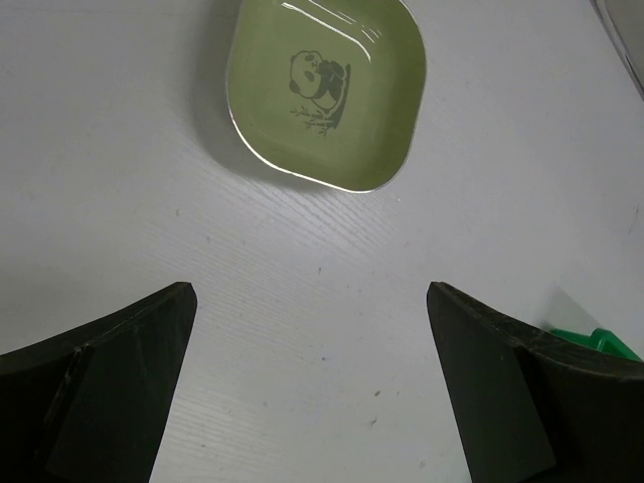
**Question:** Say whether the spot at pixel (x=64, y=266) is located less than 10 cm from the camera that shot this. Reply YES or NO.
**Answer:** NO

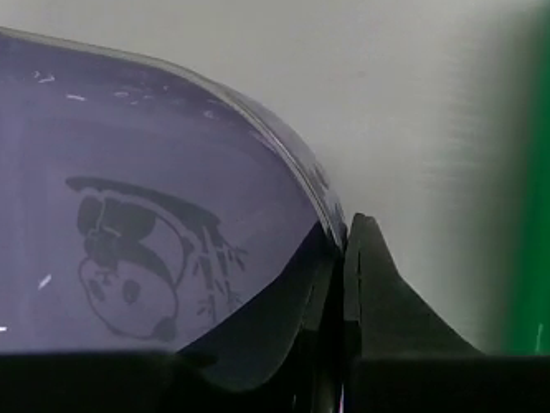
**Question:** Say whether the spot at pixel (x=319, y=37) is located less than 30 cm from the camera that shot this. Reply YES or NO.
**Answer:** YES

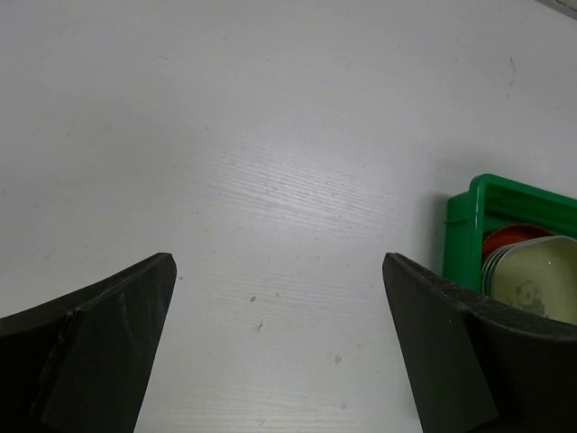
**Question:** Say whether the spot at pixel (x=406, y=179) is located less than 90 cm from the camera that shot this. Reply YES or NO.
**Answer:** YES

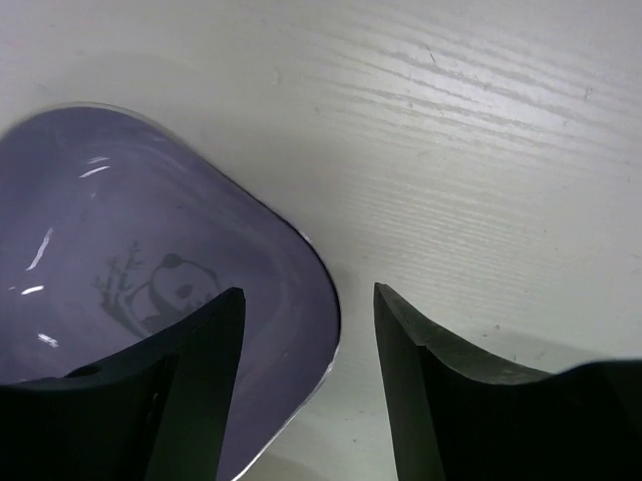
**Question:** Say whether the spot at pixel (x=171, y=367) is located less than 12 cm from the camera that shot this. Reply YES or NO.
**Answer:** YES

